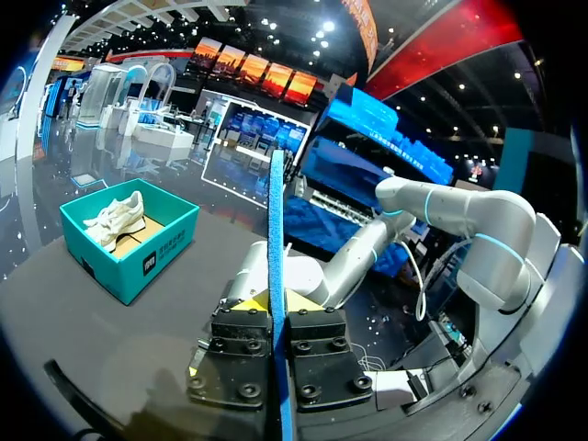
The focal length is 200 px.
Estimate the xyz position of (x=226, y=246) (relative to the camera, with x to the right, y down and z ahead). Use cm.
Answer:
(-23.4, 10.3, 72.0)

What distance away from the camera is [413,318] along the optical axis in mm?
2033

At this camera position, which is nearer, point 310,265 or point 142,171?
point 310,265

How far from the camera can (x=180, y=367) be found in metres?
0.259

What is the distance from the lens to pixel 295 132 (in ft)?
16.535

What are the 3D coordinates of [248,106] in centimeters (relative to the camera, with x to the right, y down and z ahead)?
(-109.9, -322.0, 476.2)

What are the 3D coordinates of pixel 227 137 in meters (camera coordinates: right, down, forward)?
(-1.737, -2.393, 5.100)

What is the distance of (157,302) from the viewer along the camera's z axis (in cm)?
36.6

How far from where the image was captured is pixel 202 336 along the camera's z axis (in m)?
0.354

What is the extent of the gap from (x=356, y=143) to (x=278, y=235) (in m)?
2.482

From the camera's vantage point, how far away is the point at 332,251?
235.3cm

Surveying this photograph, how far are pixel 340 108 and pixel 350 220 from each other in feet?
4.276

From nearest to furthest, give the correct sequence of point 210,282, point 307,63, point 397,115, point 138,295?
point 138,295, point 210,282, point 397,115, point 307,63

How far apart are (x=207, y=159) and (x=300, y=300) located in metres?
5.026

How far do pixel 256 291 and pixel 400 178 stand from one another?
48.6 centimetres

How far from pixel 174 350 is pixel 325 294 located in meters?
0.359

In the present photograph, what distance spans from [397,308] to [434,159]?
2.059 metres

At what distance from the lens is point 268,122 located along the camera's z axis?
4975mm

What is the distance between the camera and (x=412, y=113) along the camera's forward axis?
3.922 metres

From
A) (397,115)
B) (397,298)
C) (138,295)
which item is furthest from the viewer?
(397,298)

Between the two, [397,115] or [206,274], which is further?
[397,115]

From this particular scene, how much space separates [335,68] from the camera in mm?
3894

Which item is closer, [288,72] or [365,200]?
[365,200]
